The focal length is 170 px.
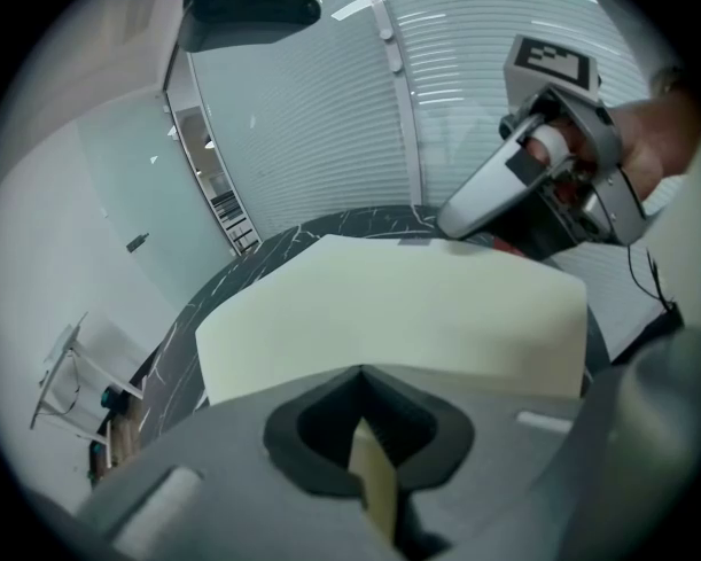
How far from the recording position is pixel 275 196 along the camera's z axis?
790mm

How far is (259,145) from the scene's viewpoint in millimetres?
613

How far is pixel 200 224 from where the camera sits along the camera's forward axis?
1.370 meters

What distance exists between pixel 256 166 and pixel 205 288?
67.3 cm

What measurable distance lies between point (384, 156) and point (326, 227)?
0.276 metres

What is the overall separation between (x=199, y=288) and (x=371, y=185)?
1.892 metres

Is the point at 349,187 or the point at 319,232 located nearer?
the point at 319,232

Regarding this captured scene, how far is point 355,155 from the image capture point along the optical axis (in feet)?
1.579

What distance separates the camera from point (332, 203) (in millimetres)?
656

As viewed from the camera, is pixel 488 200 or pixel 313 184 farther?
pixel 313 184

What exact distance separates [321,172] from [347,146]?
5.82 inches

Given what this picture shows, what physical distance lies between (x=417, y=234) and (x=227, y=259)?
6.656ft

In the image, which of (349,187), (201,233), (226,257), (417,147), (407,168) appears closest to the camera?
(417,147)

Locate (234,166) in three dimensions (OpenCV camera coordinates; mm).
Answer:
(-668, -654, 788)

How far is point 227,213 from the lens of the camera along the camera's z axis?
71.45 inches

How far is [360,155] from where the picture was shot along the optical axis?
18.62 inches

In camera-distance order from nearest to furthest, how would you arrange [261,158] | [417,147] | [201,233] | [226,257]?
[417,147], [261,158], [201,233], [226,257]

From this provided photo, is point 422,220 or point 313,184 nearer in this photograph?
point 422,220

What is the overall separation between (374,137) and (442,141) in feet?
0.626

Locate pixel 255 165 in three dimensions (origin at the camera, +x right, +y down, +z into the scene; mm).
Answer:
(-477, -573, 714)

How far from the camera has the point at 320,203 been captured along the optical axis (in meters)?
0.684

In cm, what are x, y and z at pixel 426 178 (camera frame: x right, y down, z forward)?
(21.1, -28.8, 42.3)

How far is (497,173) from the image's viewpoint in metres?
0.073
